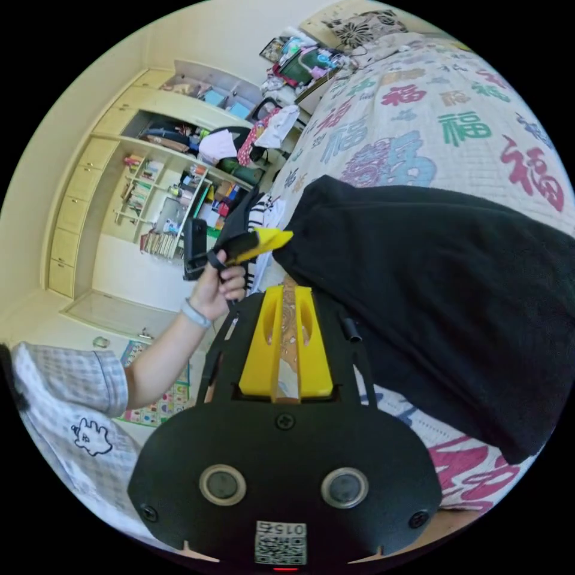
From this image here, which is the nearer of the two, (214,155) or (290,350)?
(290,350)

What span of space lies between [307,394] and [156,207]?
283.9 centimetres

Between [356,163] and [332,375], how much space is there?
37.2cm

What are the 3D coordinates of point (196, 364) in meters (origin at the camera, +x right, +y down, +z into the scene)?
(-1.021, 0.803, 1.615)

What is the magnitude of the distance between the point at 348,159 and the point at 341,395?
410 mm

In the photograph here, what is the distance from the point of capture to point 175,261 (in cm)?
202.8

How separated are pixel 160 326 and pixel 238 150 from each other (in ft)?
7.424

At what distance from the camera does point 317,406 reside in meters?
0.049

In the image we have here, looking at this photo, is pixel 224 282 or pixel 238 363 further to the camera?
pixel 224 282

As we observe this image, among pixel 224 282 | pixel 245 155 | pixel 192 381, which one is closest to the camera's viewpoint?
pixel 224 282

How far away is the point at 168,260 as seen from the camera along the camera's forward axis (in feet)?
6.436

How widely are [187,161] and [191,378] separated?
248.6cm

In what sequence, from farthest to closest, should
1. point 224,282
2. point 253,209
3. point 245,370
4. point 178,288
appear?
point 178,288 > point 253,209 > point 224,282 > point 245,370

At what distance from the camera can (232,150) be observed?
3.669 feet

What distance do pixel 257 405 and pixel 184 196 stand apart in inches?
92.55

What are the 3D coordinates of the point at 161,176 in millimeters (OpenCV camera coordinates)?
(-1809, -1626, 1656)

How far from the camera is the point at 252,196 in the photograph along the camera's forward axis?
0.459 meters

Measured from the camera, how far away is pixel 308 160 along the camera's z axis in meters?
0.436

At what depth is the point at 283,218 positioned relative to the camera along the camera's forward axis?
45.1cm

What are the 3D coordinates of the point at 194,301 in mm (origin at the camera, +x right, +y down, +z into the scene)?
(-161, 17, 262)

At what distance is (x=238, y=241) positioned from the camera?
224 mm

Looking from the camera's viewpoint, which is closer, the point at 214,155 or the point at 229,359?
the point at 229,359

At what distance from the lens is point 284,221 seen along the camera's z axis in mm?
440
